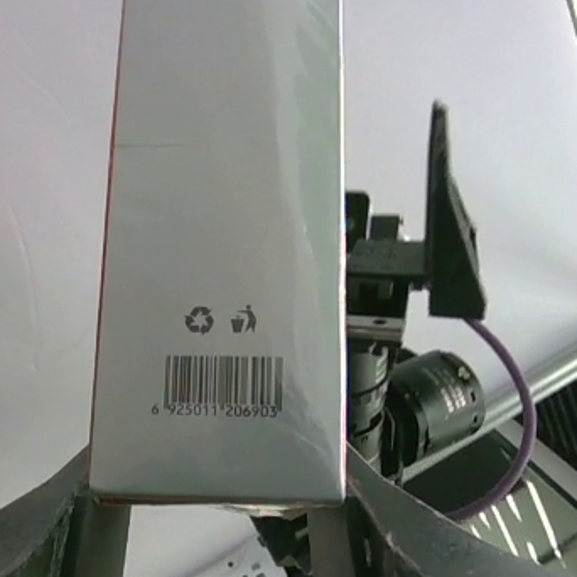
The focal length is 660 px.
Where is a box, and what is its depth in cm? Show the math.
Location: (218, 404)
Opposite edges: (107, 226), (343, 226)
Apparent size = 343 - 107 = 236 px
Physical size ≈ 3.7 cm
Depth = focal length * physical size / apparent size = 660 * 3.7 / 236 = 10.3 cm
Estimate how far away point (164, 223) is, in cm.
10.4
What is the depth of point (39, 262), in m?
0.737
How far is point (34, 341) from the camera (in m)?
0.772
